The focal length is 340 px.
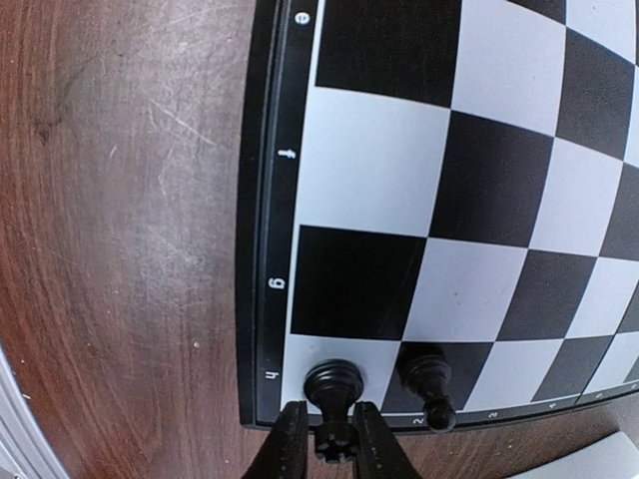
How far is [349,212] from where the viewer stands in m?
0.078

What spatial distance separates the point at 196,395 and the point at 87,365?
53 millimetres

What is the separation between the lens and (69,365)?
4.55 inches

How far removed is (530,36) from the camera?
0.208 ft

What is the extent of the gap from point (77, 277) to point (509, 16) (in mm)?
157

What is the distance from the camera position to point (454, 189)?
0.252 feet

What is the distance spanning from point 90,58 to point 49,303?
9.6cm

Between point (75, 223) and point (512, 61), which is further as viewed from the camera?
point (75, 223)

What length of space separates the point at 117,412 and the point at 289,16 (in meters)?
0.171

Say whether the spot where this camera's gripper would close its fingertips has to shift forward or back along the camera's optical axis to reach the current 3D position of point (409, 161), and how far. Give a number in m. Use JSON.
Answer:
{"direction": "back", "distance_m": 0.018}

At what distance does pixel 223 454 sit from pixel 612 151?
0.195 m

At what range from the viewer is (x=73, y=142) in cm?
8.5

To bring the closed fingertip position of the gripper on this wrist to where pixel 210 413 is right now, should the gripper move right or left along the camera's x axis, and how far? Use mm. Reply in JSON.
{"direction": "left", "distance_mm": 49}

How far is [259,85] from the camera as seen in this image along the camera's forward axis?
6.8cm

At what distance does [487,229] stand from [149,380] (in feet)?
0.438

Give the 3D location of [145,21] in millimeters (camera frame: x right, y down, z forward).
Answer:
(-52, -62, 75)

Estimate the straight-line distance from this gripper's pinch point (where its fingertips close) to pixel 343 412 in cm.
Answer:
1.3

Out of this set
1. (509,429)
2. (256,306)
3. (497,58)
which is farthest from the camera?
(509,429)

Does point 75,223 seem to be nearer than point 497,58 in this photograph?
No

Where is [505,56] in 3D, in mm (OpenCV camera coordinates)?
(44, -44, 66)

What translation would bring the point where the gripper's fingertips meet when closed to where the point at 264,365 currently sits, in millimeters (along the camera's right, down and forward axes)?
(-19, -17, 1)

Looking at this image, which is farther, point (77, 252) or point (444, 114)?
point (77, 252)

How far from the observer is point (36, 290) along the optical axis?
0.337ft

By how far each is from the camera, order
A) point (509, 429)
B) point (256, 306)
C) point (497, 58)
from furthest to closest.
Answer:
point (509, 429)
point (256, 306)
point (497, 58)

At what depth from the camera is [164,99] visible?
0.083 meters

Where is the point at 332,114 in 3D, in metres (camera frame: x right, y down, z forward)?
(0.002, -0.027, 0.071)

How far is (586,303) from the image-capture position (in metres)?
0.091
